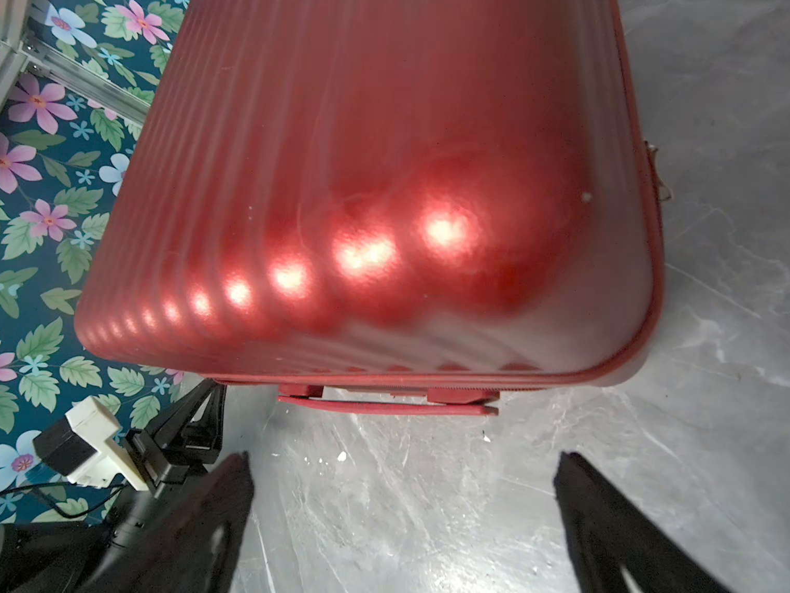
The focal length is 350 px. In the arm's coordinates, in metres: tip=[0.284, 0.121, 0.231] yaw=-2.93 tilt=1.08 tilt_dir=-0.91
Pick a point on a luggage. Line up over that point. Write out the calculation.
Luggage: at (365, 159)
Spot straight below the gripper: (592, 456)
Error right in the image ≈ 0.015 m, ignoring height (the point only appears left of the landing spot because of the viewpoint)
Error up in the image ≈ 0.071 m
Image right, in the arm's axes = (cos(yaw), sin(yaw)) = (cos(-2.93), sin(-2.93)) = (-0.978, -0.210)
Image up, in the arm's axes = (-sin(yaw), cos(yaw)) = (0.210, -0.978)
Move = error right × image right + error up × image up = 0.015 × (-0.978, -0.210) + 0.071 × (0.210, -0.978) = (0.000, -0.073) m
Target = tip + move = (0.284, 0.121) + (0.000, -0.073) = (0.284, 0.048) m
Length of the move = √(0.000² + (-0.073)²) = 0.073 m
Already lined up (within 0.02 m)? 0.073 ≥ 0.02, so no
